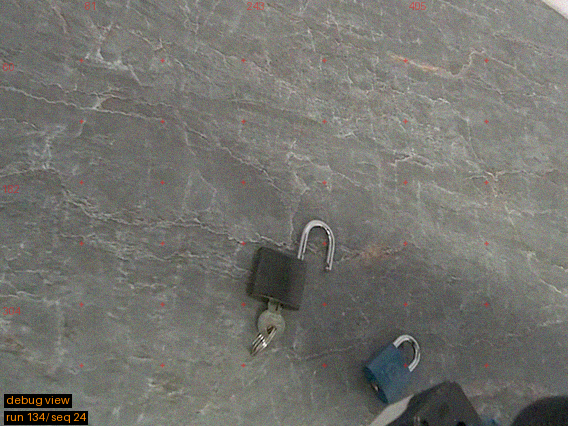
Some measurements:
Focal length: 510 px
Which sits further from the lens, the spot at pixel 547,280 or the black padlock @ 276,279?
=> the spot at pixel 547,280
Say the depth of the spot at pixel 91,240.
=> 11.5 in
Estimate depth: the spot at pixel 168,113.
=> 13.0 in
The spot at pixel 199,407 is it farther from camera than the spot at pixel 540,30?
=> no
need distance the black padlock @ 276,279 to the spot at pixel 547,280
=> 9.8 in
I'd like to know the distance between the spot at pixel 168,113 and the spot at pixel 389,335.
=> 7.8 in
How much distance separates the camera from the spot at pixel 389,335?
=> 13.6 in
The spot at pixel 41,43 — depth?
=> 12.3 in
